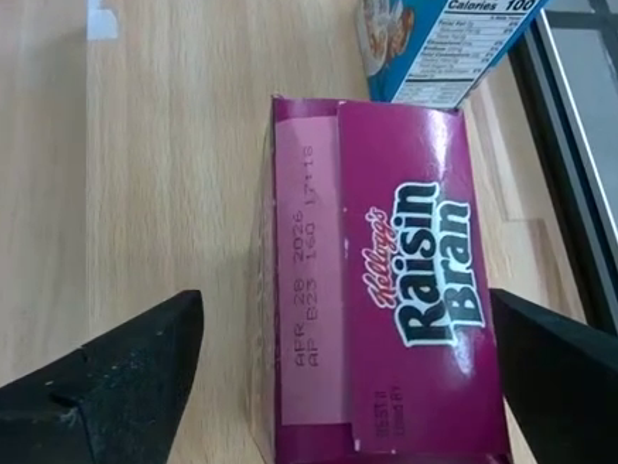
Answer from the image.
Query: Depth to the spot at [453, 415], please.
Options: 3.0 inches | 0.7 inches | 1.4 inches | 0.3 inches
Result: 3.0 inches
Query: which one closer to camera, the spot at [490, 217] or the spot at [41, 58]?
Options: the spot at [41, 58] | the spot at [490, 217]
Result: the spot at [490, 217]
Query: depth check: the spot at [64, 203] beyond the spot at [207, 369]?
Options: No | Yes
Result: Yes
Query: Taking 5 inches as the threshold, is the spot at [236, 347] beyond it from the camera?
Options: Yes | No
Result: Yes
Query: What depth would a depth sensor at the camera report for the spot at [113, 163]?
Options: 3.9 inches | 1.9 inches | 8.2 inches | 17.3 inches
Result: 8.2 inches
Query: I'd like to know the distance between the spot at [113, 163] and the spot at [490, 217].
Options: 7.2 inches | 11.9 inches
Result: 7.2 inches
